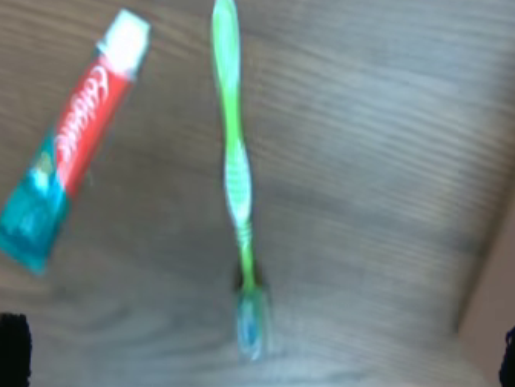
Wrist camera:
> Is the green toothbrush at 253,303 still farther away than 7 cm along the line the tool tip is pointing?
Yes.
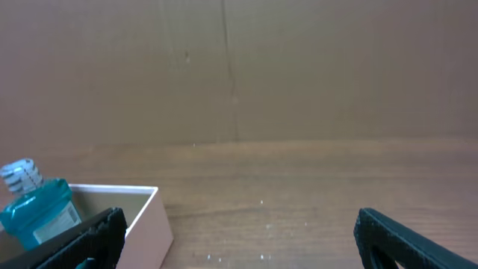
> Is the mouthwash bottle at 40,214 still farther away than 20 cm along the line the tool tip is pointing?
No.
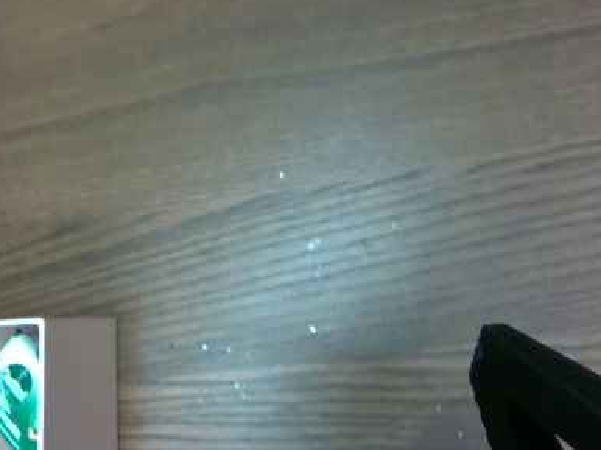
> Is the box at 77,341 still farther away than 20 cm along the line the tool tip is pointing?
No.
